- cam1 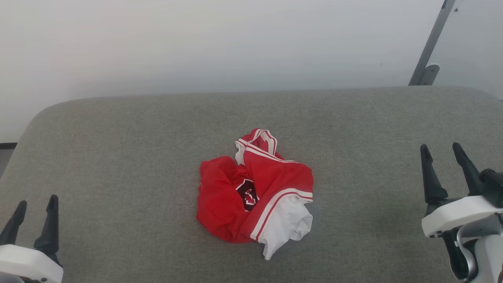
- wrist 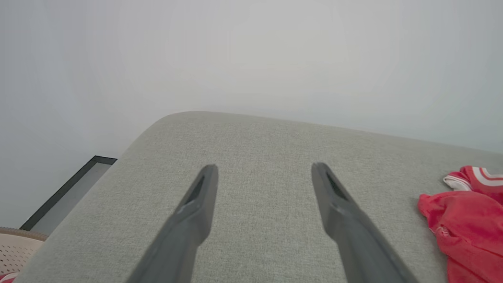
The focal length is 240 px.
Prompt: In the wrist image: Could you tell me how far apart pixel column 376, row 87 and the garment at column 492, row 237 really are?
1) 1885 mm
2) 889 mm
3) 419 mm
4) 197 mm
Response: 3

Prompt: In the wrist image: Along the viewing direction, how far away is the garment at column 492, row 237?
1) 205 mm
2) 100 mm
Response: 1

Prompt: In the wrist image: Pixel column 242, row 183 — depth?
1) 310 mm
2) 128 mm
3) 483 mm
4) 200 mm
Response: 1

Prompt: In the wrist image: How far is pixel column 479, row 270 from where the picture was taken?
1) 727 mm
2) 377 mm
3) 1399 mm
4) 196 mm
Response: 4

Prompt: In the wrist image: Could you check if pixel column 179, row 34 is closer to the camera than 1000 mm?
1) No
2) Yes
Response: 2

